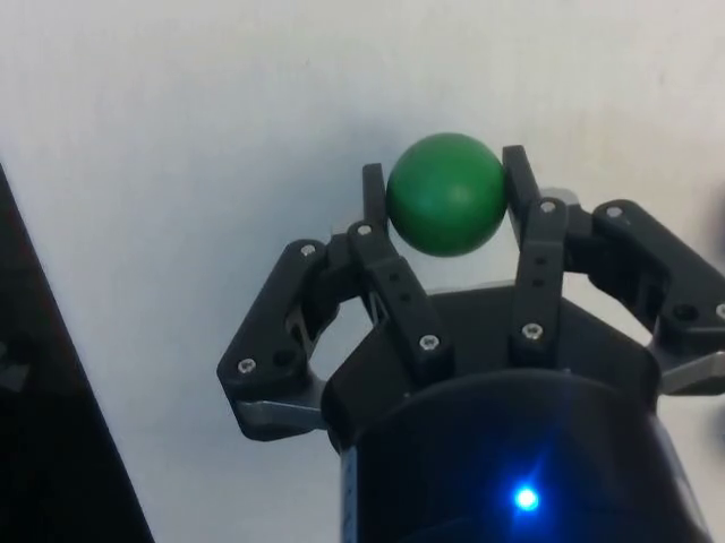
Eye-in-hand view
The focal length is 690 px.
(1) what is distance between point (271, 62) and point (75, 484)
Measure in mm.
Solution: 1498 mm.
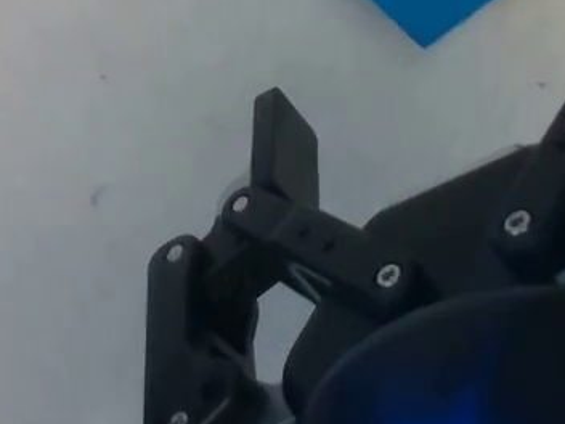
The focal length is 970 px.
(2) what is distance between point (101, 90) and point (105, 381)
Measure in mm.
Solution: 203 mm.
